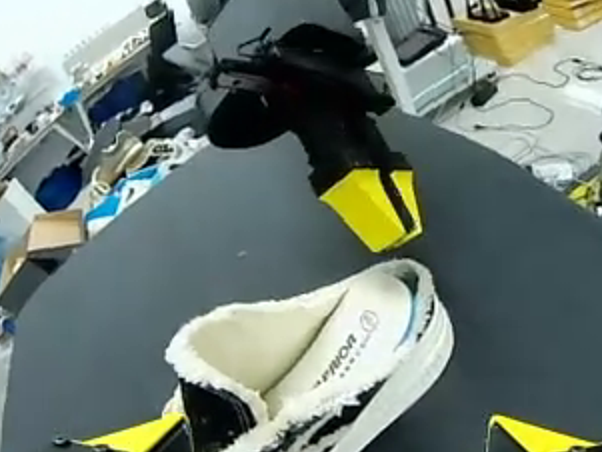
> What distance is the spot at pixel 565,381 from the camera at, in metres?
The camera is 0.20 m from the spot at pixel 565,381.
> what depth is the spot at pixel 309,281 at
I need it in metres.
Around 0.36 m.
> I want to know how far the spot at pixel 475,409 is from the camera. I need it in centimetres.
I'd say 22 cm.
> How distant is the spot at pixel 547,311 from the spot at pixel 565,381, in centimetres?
The distance is about 5 cm.
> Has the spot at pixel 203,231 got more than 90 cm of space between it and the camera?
no
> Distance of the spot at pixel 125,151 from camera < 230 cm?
yes
